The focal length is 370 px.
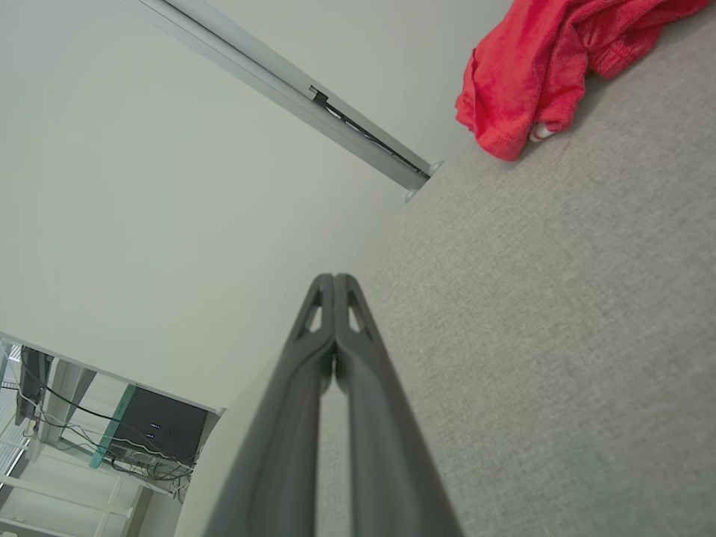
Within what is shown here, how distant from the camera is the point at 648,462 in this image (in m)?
0.135

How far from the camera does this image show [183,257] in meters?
0.814

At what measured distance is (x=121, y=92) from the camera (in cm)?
59.6

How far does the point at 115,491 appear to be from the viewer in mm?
2474

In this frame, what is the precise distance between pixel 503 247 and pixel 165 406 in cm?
238.4

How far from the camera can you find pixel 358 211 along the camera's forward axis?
0.750 m

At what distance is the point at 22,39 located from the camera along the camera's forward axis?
53.6 cm

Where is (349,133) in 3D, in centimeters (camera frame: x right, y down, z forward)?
(-1.7, -24.6, 65.8)

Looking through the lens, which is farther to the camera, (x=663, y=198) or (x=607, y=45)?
(x=607, y=45)

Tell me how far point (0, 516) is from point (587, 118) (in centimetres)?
339.4

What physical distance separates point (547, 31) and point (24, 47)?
2.540 feet

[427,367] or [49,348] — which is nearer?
[427,367]

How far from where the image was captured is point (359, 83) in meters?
0.600

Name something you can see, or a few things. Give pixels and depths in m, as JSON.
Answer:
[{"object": "dark box", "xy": [157, 428], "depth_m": 1.995}]

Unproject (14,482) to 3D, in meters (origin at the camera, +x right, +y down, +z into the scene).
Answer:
(-2.176, 1.368, 2.102)

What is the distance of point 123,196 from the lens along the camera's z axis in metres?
0.717

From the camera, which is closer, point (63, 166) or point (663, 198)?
point (663, 198)

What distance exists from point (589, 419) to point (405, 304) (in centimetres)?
16.3
